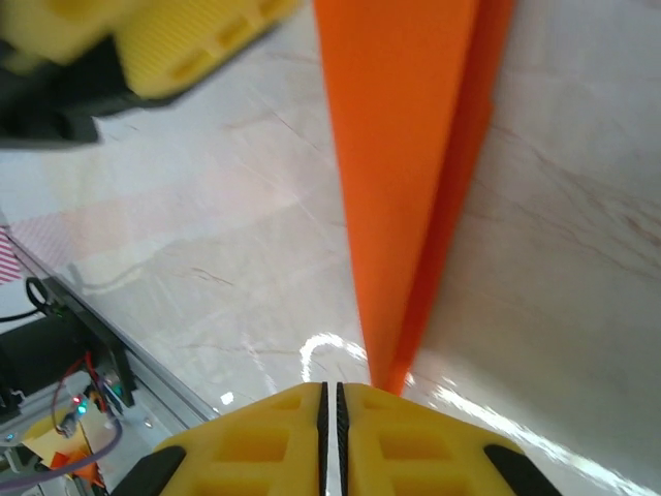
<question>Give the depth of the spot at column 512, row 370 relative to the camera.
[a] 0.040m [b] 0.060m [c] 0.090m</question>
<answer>c</answer>
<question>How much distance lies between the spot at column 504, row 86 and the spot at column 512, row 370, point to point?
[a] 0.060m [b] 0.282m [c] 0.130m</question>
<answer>a</answer>
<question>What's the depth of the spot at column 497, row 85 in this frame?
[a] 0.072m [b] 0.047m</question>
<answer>a</answer>
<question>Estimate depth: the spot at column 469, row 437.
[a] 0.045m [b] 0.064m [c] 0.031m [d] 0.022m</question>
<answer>b</answer>
